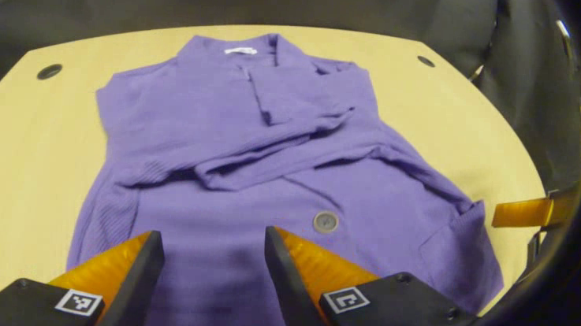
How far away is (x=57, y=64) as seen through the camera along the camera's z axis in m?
0.299

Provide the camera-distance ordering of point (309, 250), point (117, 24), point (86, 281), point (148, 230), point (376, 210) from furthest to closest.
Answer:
point (117, 24) > point (376, 210) > point (148, 230) > point (309, 250) > point (86, 281)

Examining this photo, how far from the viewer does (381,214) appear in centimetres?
24.0

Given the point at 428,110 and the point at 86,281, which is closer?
the point at 86,281

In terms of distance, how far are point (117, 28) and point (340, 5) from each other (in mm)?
545

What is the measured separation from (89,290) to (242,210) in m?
0.147

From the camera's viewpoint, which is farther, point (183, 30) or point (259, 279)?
point (183, 30)

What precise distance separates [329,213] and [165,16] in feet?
1.803

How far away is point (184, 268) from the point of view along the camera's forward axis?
0.541 feet

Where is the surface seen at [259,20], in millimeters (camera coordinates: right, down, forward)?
(-50, -372, 496)

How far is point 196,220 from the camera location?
189mm

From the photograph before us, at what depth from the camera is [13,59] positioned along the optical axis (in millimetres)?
313

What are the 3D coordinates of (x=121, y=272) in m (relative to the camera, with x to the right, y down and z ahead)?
(-0.069, 0.059, 0.084)

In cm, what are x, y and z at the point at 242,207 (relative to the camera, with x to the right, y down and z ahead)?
(-3.9, 4.3, 20.7)

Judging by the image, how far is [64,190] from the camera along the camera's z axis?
17.9 centimetres

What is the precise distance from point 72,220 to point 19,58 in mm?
670

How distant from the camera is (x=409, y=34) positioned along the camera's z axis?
24.65 inches

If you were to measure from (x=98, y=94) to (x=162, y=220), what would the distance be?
0.243m

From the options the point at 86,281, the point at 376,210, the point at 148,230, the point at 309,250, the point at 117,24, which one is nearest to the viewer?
the point at 86,281

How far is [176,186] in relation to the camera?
7.99 inches

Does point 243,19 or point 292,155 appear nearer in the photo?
point 292,155

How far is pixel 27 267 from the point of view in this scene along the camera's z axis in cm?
11.6

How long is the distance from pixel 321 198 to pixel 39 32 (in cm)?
74.5
